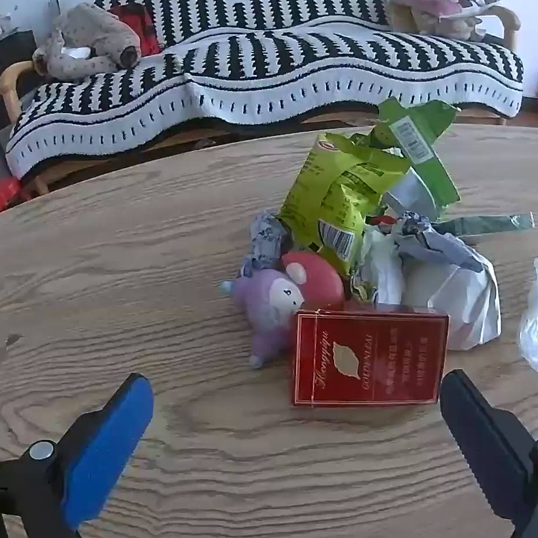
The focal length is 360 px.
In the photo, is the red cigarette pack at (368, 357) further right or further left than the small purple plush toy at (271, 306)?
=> right
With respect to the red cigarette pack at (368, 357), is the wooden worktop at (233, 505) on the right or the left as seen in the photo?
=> left
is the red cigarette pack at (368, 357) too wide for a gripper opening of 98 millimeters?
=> no
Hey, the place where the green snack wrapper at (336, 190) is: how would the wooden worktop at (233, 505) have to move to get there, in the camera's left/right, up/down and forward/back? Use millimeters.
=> right 60; up 181; forward 44
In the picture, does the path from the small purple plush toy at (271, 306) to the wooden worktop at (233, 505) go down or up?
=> down
